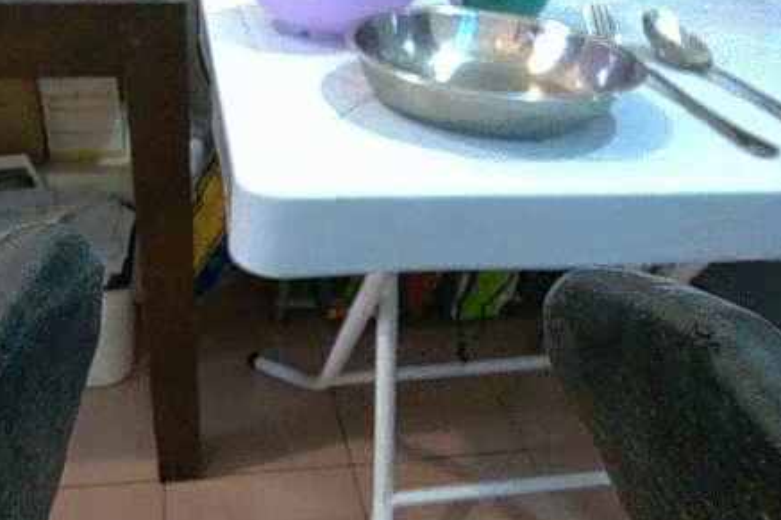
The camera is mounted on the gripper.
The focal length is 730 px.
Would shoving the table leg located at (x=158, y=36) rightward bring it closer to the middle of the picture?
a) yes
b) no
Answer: a
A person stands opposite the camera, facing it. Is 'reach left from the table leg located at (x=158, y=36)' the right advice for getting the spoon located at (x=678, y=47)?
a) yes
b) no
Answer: a
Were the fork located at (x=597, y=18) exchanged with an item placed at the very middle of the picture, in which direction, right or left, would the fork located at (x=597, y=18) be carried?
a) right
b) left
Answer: b
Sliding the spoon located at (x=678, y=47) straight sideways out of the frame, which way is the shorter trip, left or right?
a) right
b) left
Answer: a
